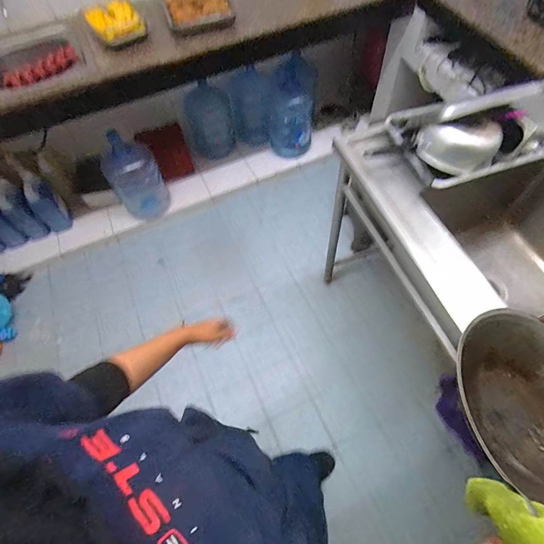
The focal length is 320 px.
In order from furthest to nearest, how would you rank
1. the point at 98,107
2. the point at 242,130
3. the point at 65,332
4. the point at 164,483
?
the point at 242,130
the point at 65,332
the point at 98,107
the point at 164,483

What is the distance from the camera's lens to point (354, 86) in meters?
1.93

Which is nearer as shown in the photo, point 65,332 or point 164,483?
point 164,483

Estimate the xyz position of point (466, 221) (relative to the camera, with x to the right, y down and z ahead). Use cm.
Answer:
(65.3, -16.9, 107.6)

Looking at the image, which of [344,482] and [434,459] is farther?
[344,482]

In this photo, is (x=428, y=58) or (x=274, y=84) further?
(x=274, y=84)

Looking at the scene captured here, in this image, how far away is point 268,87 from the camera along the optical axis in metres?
1.79

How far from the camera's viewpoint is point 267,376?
1.49 meters

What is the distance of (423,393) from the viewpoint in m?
1.27

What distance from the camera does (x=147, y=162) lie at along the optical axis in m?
1.71

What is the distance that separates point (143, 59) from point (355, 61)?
1.15m

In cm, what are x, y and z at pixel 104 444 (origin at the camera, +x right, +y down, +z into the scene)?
(-13.1, 13.5, 25.0)

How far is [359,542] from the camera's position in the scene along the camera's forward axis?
3.627ft

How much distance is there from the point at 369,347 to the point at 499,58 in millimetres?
1314

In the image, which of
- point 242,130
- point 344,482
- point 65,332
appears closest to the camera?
point 344,482

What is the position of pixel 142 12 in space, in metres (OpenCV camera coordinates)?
(-0.526, -1.051, 1.297)

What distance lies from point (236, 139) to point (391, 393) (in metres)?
1.66

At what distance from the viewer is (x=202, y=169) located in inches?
84.41

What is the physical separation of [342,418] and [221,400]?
1.715ft

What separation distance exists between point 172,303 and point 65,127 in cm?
96.7

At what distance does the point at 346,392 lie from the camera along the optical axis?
1.40 m

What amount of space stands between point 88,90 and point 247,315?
120.4 centimetres

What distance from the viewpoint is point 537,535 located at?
28.0 cm
